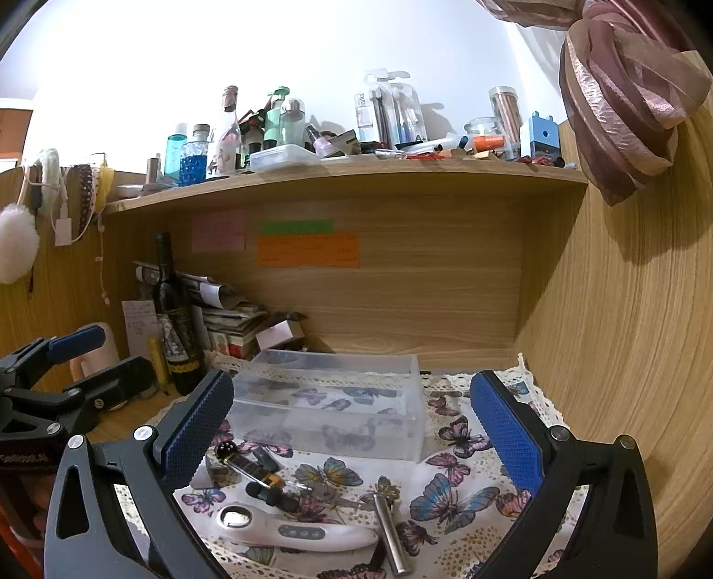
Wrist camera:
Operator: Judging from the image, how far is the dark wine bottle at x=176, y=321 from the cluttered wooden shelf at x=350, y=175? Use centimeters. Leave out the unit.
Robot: 35.8
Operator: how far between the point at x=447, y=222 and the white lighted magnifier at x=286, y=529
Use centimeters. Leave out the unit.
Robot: 50.8
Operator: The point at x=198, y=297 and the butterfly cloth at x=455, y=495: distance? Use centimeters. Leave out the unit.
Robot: 49.9
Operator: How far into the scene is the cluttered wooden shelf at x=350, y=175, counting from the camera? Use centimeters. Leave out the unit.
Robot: 29.4
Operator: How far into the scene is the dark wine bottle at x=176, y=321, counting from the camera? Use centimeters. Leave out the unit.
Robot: 39.8
